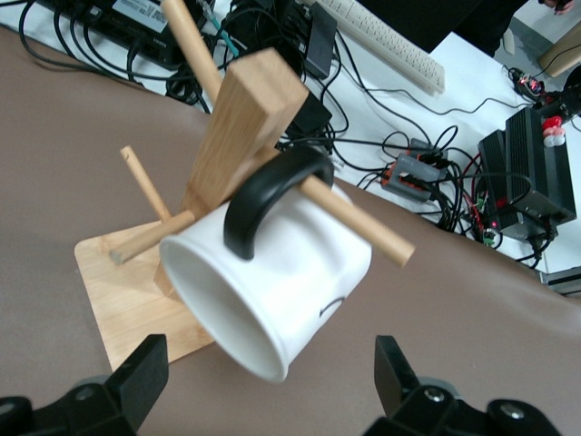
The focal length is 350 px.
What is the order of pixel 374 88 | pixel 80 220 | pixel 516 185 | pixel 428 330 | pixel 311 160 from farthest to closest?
pixel 374 88, pixel 516 185, pixel 428 330, pixel 80 220, pixel 311 160

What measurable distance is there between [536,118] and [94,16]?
0.862m

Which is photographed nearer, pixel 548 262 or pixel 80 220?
pixel 80 220

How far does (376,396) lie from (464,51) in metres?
0.999

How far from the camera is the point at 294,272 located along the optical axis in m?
0.164

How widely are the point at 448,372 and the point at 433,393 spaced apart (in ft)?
1.669

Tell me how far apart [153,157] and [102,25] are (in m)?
0.225

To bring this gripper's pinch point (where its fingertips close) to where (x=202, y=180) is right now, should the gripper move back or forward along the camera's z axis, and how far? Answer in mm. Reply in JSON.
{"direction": "forward", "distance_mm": 30}

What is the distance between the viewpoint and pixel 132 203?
1.443ft

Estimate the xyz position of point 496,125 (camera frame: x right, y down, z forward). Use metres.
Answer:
(0.538, -0.255, 0.927)

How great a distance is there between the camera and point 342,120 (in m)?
0.683

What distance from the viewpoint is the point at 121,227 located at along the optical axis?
0.422 meters

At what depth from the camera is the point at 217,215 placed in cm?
17.5

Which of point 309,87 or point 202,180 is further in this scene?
point 309,87

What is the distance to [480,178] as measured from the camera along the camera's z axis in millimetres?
785

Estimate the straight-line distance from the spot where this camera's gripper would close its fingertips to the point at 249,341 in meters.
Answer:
0.040

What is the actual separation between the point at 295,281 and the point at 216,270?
1.44 inches

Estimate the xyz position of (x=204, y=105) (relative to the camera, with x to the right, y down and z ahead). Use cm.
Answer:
(-13.7, -17.9, 54.1)

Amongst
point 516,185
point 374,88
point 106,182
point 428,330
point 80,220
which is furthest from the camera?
point 374,88

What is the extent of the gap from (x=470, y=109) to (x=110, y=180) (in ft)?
2.845

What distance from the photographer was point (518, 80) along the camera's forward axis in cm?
106.5

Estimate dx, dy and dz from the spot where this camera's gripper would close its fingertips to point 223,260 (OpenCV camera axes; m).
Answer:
(-0.020, -0.045, -0.010)

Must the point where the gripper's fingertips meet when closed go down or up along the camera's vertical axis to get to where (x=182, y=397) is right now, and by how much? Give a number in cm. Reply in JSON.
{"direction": "down", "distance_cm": 12.8}

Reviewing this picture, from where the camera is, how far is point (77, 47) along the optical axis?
49.5cm

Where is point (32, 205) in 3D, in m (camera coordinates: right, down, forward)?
(-0.294, -0.018, 0.393)

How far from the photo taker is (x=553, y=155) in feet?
2.388
